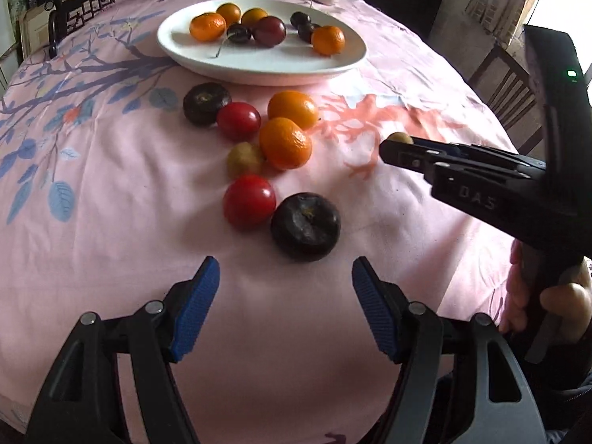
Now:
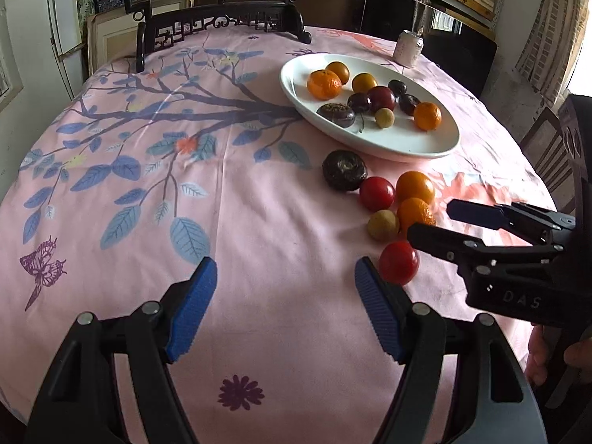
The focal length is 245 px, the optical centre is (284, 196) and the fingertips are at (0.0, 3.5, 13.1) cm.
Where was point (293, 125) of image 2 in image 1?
[168, 71]
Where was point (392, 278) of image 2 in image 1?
[235, 219]
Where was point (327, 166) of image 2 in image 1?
[186, 102]
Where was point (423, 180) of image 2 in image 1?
[298, 99]
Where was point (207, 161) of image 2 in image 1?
[83, 124]
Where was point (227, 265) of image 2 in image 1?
[85, 218]
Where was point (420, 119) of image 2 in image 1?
[319, 44]
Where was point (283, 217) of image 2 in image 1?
[138, 162]
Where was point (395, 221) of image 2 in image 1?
[251, 149]
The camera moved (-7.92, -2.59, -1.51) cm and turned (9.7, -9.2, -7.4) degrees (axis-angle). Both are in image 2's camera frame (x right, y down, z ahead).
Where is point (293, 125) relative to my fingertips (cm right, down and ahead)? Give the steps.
In image 1: (168, 71)
Lens distortion: too large to triangulate
Depth by eye ≈ 26.5 cm
Right of the camera ≈ 0.9 cm
Down from the camera ≈ -7.9 cm
Offset = (right, down, depth) - fingertips = (0.9, -7.9, 26.5) - (0.0, 3.5, 13.1) = (0.9, -11.4, 13.4) cm
Between the fingers? no
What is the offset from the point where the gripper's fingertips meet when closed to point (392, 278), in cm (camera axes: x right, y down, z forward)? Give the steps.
In image 1: (235, 219)
Lens distortion: too large to triangulate
Depth by eye ≈ 15.2 cm
Right of the camera ≈ 7.5 cm
Down from the camera ≈ 5.7 cm
Offset = (right, down, depth) - fingertips = (7.5, 5.7, 15.2) - (0.0, 3.5, 13.1) = (7.5, 2.2, 2.1) cm
Between the fingers? no
